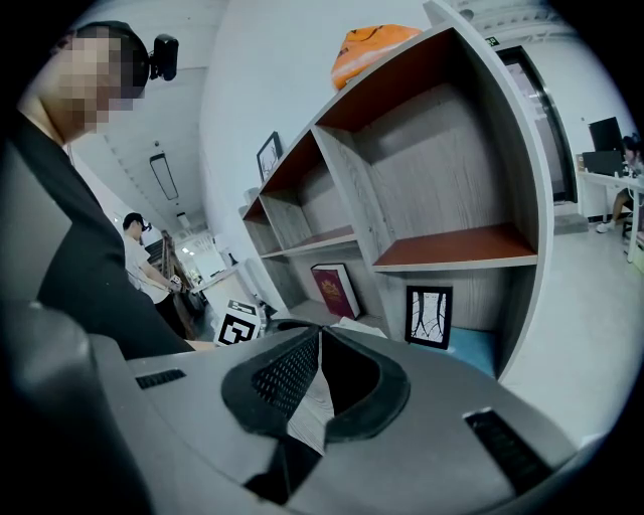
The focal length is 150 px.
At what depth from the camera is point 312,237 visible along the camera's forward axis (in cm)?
52.2

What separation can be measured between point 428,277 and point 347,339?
1.107 ft

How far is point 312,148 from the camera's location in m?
0.301

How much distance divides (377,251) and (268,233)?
63.1 cm

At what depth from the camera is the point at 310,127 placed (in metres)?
0.218

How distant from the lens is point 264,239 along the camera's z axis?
0.757 meters

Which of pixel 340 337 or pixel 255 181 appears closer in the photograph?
pixel 340 337

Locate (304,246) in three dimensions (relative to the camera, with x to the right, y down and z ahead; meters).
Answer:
(-0.046, -0.019, 0.398)

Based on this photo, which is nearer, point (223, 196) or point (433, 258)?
point (433, 258)

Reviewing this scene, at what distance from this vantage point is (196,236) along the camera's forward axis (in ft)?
12.274

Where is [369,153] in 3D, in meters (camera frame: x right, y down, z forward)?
(0.106, -0.222, 0.292)

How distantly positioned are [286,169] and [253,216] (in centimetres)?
43.6

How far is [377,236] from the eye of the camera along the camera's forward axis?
29.0 cm

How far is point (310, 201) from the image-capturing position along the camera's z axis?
500mm

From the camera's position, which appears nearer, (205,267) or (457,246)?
(457,246)

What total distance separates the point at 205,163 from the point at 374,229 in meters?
2.216

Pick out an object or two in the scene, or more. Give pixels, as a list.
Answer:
- pack (355, 325)

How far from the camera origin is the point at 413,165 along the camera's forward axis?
246mm
